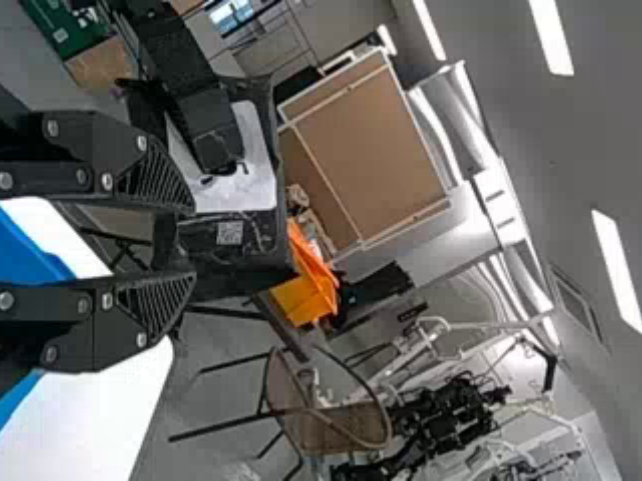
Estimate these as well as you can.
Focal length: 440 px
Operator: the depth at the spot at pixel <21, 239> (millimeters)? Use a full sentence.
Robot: The spot at pixel <21, 239> sits 468 millimeters from the camera.
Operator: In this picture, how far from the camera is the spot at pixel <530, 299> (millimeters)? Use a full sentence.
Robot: The spot at pixel <530, 299> is at a depth of 5282 millimeters.
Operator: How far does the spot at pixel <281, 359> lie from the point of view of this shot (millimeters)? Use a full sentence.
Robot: The spot at pixel <281, 359> sits 2103 millimeters from the camera.
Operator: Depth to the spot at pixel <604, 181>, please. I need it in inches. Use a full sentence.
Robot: The distance between the lens and the spot at pixel <604, 181> is 122 inches.
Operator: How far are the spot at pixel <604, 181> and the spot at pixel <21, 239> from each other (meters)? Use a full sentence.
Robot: The actual distance between the spot at pixel <604, 181> and the spot at pixel <21, 239> is close to 3.57 meters.
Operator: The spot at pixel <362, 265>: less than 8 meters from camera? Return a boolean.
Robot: true
